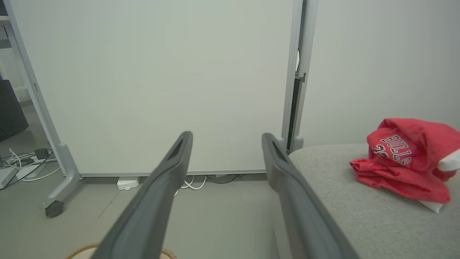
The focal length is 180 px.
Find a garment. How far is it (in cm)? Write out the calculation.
Pixel: (411, 142)
Endpoints: (398, 193), (411, 118)
Span in pixels = sqrt((411 - 398)^2 + (193 - 118)^2) = 76 px
Physical span ≈ 12.1 cm
Depth = focal length * physical span / span in pixels = 180 * 12.1 / 76 = 28.7 cm
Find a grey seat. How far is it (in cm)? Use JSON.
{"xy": [392, 227], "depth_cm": 22.8}
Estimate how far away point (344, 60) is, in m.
0.612
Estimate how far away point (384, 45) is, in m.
0.585
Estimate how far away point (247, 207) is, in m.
0.716
